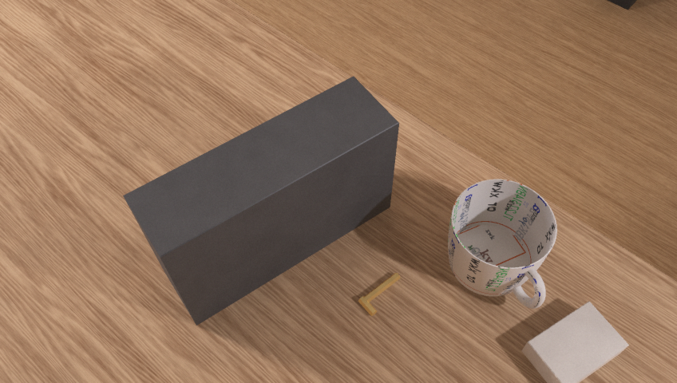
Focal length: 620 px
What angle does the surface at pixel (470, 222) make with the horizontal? Roughly 80 degrees.
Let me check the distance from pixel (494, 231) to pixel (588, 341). Roughly 149mm.
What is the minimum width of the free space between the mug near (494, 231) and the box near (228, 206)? Roughly 72mm.
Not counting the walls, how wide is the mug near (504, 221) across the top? Roughly 98mm.
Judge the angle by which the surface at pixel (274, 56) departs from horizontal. Roughly 0 degrees.
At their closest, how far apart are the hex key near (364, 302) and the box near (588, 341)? Roughly 138mm.
